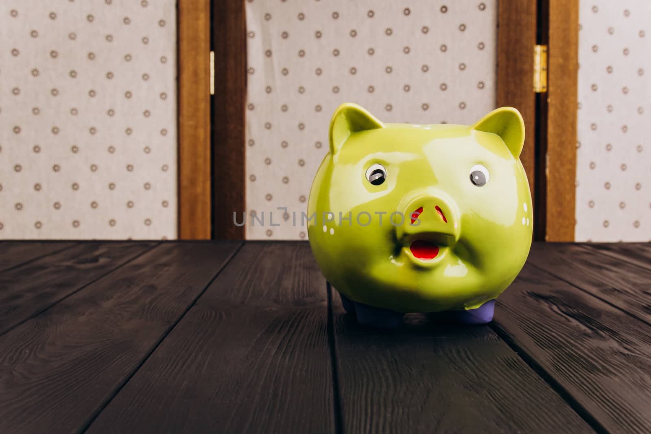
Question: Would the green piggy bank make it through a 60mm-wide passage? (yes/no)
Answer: No.

